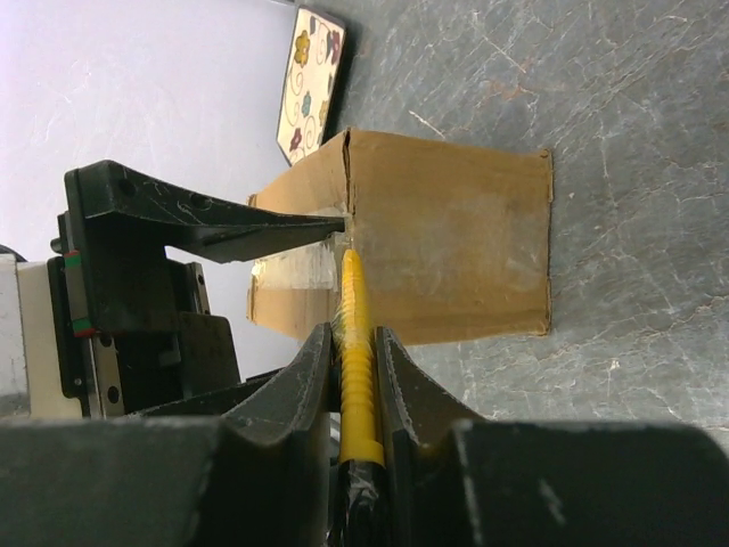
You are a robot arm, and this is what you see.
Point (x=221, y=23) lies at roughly 76 cm from the camera.
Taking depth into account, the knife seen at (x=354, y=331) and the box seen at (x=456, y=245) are 12 cm apart.
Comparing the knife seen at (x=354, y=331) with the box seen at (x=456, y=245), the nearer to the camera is the knife.
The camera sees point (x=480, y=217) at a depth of 24 cm.
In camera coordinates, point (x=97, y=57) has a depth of 67 cm.
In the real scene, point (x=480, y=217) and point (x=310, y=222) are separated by 9 cm, point to point.
